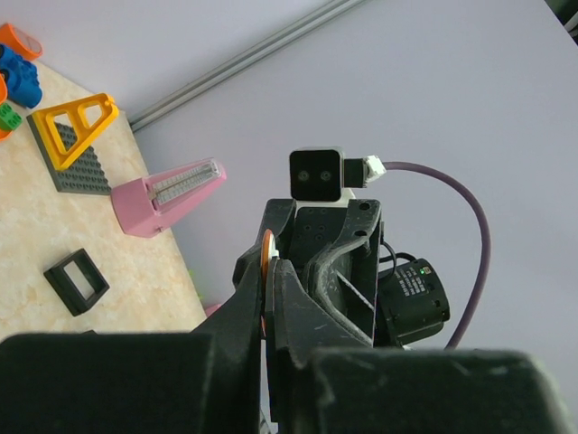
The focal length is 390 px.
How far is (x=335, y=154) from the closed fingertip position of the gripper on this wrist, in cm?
17.3

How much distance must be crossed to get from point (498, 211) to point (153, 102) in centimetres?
83.0

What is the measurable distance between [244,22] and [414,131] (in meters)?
0.443

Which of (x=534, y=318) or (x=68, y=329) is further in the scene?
(x=534, y=318)

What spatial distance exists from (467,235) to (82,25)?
0.842m

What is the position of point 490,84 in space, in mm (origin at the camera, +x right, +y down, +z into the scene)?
(433, -285, 854)

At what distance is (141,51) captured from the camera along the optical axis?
30.66 inches

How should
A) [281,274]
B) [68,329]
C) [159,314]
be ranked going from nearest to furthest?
[281,274]
[68,329]
[159,314]

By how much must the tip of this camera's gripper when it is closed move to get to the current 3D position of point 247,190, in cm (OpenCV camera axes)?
(-9.1, -8.2, 77.3)

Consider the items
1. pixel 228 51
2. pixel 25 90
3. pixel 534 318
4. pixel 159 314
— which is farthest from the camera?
pixel 228 51

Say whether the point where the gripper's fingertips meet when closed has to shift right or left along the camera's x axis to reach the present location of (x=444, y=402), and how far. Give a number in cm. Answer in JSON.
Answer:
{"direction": "right", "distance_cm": 2.0}

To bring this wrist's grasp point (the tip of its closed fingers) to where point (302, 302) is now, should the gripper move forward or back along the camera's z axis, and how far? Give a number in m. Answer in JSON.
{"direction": "back", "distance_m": 0.047}

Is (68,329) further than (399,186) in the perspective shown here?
No

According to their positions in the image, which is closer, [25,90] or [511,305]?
[25,90]

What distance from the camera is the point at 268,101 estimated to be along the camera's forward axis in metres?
0.934

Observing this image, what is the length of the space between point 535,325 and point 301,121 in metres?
0.651

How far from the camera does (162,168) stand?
96.6 cm

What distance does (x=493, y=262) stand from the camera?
82.0 centimetres

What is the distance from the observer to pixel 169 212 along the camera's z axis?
71.4cm

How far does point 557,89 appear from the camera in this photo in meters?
0.831

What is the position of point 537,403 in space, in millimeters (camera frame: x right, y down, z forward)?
(20, 15, 32)

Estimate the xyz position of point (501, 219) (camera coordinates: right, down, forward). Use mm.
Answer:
(439, 4, 825)

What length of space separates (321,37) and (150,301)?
70.5cm

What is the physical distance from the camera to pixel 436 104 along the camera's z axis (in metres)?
0.869

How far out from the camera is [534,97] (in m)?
0.837

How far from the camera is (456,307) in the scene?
0.823 metres

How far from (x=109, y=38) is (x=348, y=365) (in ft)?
2.729
